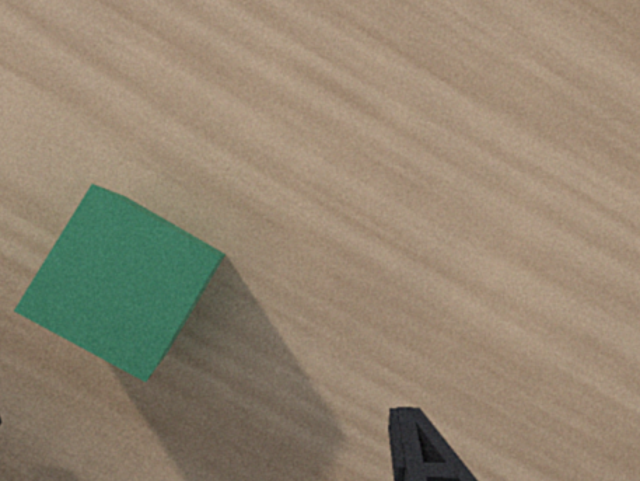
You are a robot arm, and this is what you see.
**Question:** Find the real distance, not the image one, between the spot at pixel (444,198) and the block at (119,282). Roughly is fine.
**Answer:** Close to 3in.

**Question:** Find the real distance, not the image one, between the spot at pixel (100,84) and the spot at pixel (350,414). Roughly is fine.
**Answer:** Close to 4in.

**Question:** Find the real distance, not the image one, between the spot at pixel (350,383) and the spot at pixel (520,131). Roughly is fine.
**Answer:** Close to 3in.

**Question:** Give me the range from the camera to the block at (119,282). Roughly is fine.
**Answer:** Depth: 4in.

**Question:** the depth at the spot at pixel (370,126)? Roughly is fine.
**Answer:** Roughly 6in from the viewpoint.

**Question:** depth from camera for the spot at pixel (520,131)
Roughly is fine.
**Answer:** Maybe 6in.

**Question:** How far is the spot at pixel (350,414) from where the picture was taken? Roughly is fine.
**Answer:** Estimated at 6in.

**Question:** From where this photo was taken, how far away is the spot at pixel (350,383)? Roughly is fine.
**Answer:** Somewhere near 6in.

